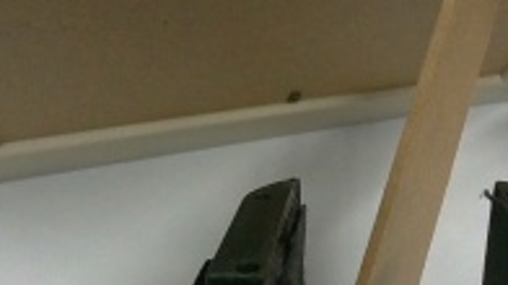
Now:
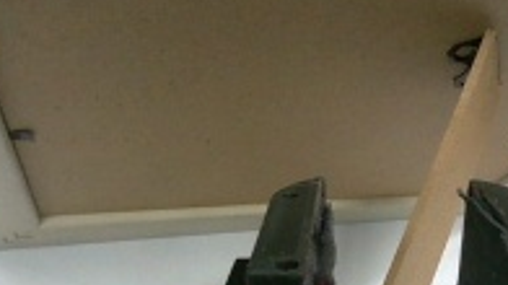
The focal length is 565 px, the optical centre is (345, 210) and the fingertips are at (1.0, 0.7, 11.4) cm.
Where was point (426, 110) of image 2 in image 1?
out of view
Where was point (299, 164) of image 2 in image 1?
[280, 49]
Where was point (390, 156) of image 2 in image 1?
[388, 31]
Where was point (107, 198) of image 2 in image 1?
[62, 119]
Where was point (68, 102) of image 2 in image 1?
out of view
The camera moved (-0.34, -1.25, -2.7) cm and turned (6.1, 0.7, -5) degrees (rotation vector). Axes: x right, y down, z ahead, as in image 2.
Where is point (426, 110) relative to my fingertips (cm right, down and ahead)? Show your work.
In image 1: out of view, so can't triangulate
Estimated depth ≈ 19.9 cm
Right of the camera = (x - centre x) × depth / focal length = (426 - 345) × 19.9 / 565 = 2.9 cm
Down from the camera = (y - centre y) × depth / focal length = (110 - 210) × 19.9 / 565 = -3.5 cm
From the fingertips = (right, down, depth) - fingertips = (2.9, -3.5, 19.9) - (1.0, 0.7, 11.4) = (1.9, -4.2, 8.5) cm
Between the fingers? no
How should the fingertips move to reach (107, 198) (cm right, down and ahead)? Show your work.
In image 1: (62, 119)
Lens distortion: small
With the camera's turn undone = (62, 119) rotated by (-6.1, -0.7, 5) degrees = (64, 155)
Shift in x = 64 - 107 = -43 px
Pixels from centre = 64 - 345 = -281 px
Depth = (focal length × move right - pixels from centre × move ahead) / shift = (565 × (-0.34) - (-281) × (-2.7)) / (-43) = (-192.1 - 758.7) / (-43) = -950.8 / (-43) = 22.1 cm
Right of the camera = (x - centre x) × depth / focal length = (107 - 345) × 22.1 / 565 = -9.3 cm
Down from the camera = (y - centre y) × depth / focal length = (198 - 210) × 22.1 / 565 = -0.5 cm
From the fingertips = (right, down, depth) - fingertips = (-9.3, -0.5, 22.1) - (1.0, 0.7, 11.4) = (-10.3, -1.2, 10.7) cm
Between the fingers? no
